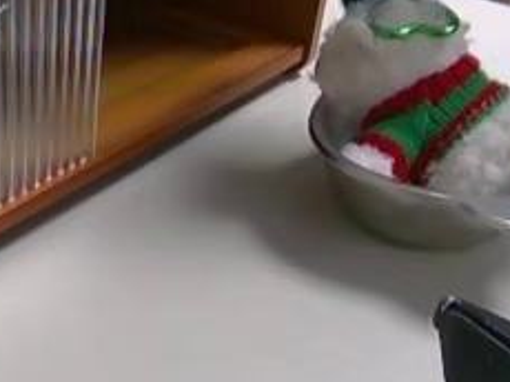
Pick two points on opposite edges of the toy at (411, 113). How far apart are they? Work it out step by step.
Physical span ≈ 6.9 cm
Endpoints: (359, 165), (472, 55)
Apparent span = √((472 - 359)² + (165 - 55)²) = 158 px
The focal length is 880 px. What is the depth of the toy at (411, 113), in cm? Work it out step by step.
Distance from the camera = focal length × physical span / apparent span = 880 × 6.9 / 158 = 38.4 cm
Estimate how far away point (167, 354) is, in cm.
31.4
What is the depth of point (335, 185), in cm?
39.6
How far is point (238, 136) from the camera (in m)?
0.459
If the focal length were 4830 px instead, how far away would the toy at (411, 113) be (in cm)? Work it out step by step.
Distance from the camera = focal length × physical span / apparent span = 4830 × 6.9 / 158 = 210.9 cm
